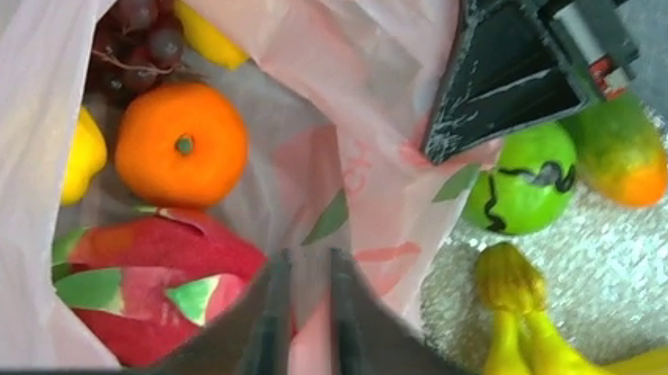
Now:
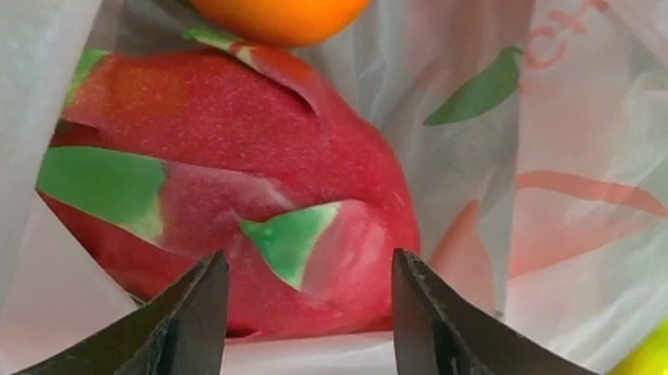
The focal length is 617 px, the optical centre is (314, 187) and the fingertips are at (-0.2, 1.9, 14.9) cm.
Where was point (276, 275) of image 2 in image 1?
[189, 319]
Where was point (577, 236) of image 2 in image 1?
[387, 281]
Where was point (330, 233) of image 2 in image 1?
[217, 293]
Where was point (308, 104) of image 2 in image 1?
[200, 230]
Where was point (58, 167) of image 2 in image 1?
[67, 286]
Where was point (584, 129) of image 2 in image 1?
[382, 220]
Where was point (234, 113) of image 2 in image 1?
[159, 241]
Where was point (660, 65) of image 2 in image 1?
[402, 173]
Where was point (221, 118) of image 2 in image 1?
[152, 245]
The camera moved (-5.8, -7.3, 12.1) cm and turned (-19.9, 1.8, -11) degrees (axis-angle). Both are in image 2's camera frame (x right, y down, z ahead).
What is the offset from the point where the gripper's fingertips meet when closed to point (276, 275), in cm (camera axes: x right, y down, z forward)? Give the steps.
Same point in image 1: (189, 319)
Lens distortion: small
With the camera's turn undone = (189, 319) rotated by (19.9, -1.8, 11) degrees = (167, 75)
Shift in y = 75 - 275 = -200 px
Pixels from centre = 75 - 187 = -112 px
Depth = (focal length * move down - pixels from centre * move ahead) / shift = (617 * (-7.3) - (-112) * 12.1) / (-200) = (-4504.1 - (-1355.2)) / (-200) = -3148.9 / (-200) = 15.7 cm
Right of the camera = (x - centre x) * depth / focal length = (276 - 314) * 15.7 / 617 = -1.0 cm
Down from the camera = (y - centre y) * depth / focal length = (275 - 187) * 15.7 / 617 = 2.2 cm
From the fingertips = (right, down, depth) - fingertips = (-1.0, 2.2, 15.7) - (-0.2, 1.9, 14.9) = (-0.8, 0.3, 0.8) cm
Between the fingers? yes
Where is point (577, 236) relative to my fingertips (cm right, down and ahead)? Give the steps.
Same point in image 1: (387, 281)
Lens distortion: small
With the camera's turn undone = (387, 281) rotated by (19.9, -1.8, 11) degrees = (369, 76)
Shift in x = 369 - 577 = -208 px
Pixels from centre = 369 - 314 = 55 px
Depth = (focal length * move right - pixels from centre * move ahead) / shift = (617 * (-5.8) - 55 * 12.1) / (-208) = (-3578.6 - 665.5) / (-208) = -4244.1 / (-208) = 20.4 cm
Right of the camera = (x - centre x) * depth / focal length = (577 - 314) * 20.4 / 617 = 8.7 cm
Down from the camera = (y - centre y) * depth / focal length = (236 - 187) * 20.4 / 617 = 1.6 cm
From the fingertips = (right, down, depth) - fingertips = (8.7, 1.6, 20.4) - (-0.2, 1.9, 14.9) = (8.9, -0.3, 5.5) cm
Between the fingers? no
